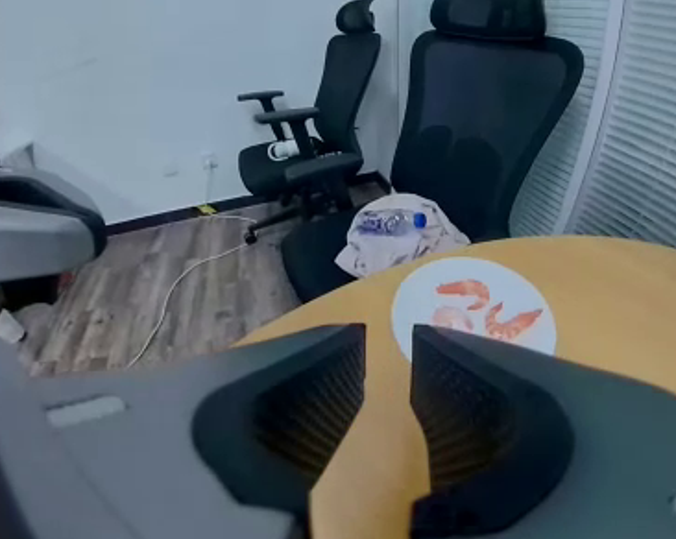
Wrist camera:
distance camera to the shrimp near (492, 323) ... 23.8 cm.
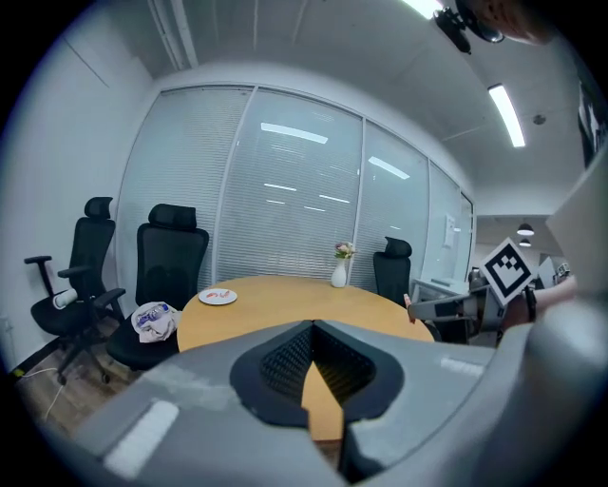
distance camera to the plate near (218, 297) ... 50.8 cm.
